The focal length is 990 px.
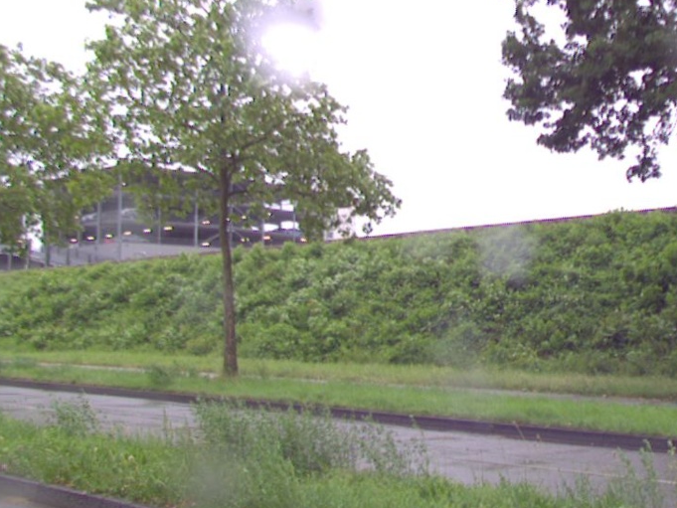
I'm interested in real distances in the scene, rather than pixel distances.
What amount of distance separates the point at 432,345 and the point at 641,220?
9245 millimetres

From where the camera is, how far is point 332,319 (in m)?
40.7

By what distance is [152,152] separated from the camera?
82.0 feet

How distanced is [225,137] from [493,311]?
1540 centimetres

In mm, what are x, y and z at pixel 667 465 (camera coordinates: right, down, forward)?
(3835, 2400, 11081)

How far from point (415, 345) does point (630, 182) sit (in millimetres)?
12934

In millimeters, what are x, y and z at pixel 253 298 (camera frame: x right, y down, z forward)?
(-3827, 2082, 47788)

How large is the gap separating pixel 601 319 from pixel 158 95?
609 inches

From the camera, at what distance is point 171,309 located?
51.9 m

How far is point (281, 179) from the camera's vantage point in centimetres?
2205

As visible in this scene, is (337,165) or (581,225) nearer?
(337,165)

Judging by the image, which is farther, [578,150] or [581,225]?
[581,225]

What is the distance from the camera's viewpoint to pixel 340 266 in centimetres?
4415

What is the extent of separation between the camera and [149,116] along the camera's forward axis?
22.8 metres

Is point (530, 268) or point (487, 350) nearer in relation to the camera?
point (487, 350)

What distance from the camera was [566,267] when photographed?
35.0 metres

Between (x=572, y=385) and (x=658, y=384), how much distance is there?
2.45 meters

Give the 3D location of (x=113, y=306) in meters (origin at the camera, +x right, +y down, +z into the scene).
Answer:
(-12.19, 2.89, 56.86)

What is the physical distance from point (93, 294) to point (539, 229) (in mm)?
31523

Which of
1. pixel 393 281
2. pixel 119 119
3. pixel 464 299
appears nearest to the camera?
pixel 119 119

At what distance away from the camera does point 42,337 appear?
5454 cm

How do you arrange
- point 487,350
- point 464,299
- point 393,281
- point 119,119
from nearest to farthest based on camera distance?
point 119,119 → point 487,350 → point 464,299 → point 393,281

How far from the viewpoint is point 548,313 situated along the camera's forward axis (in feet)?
106
